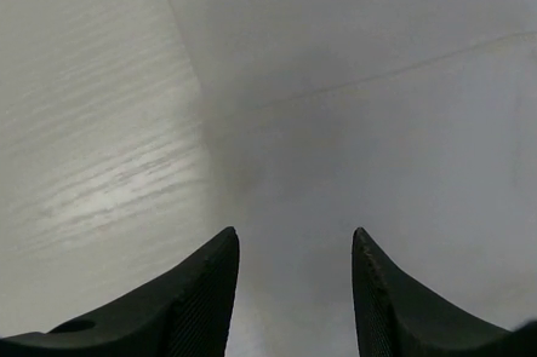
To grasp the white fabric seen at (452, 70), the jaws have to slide right.
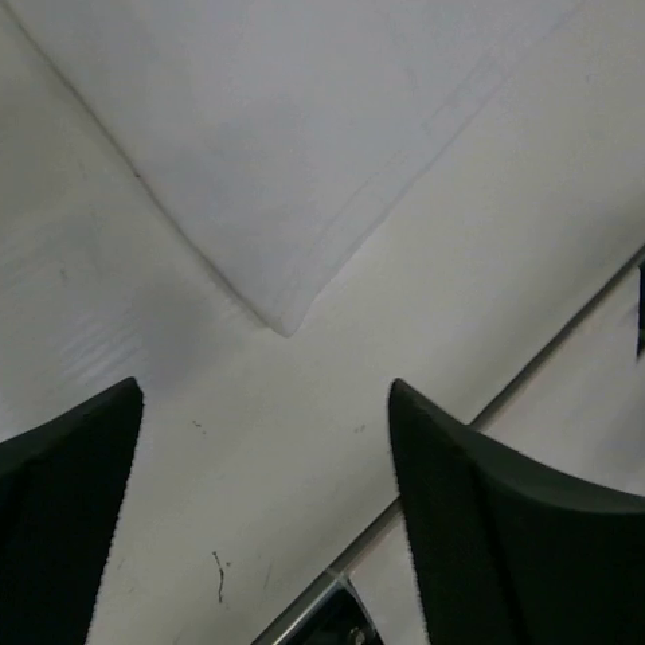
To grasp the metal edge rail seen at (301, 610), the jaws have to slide right.
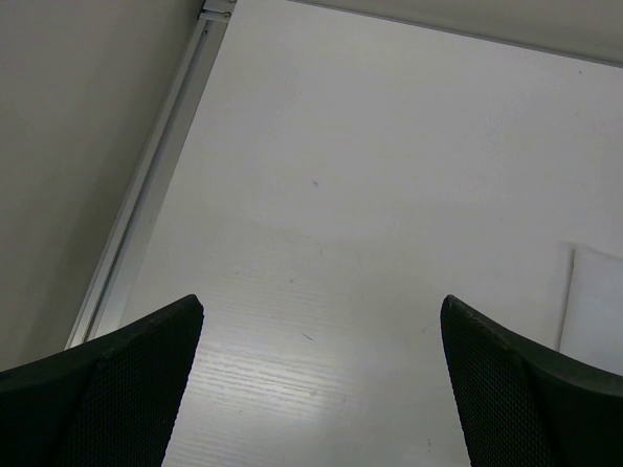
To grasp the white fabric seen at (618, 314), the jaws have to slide right.
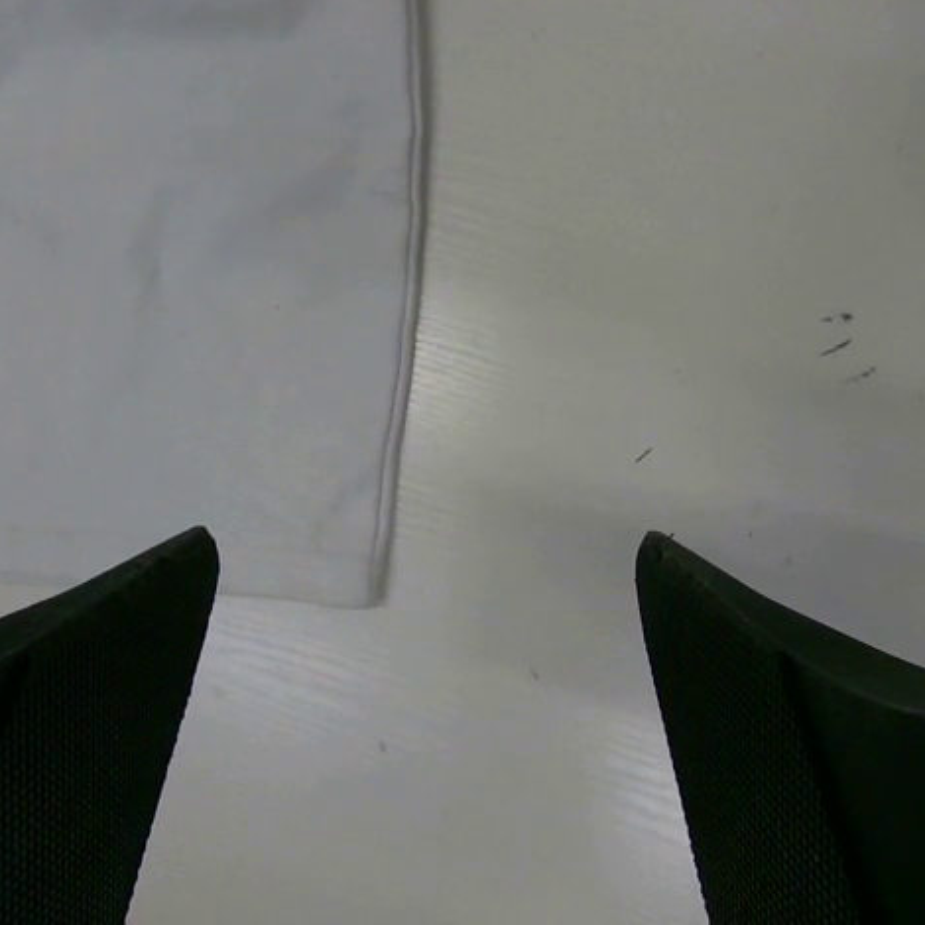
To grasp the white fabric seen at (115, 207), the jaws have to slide left.
